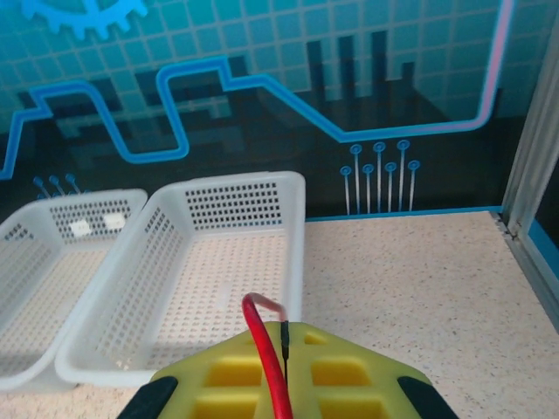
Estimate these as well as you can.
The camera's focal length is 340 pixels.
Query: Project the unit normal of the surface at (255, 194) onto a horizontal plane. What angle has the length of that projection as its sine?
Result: 77 deg
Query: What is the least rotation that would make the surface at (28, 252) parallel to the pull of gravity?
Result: 14 deg
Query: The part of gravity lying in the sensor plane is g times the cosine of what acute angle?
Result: 37 deg
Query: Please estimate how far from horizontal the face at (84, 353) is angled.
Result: 73 deg
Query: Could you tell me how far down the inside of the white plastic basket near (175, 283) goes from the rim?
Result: 3.9 inches
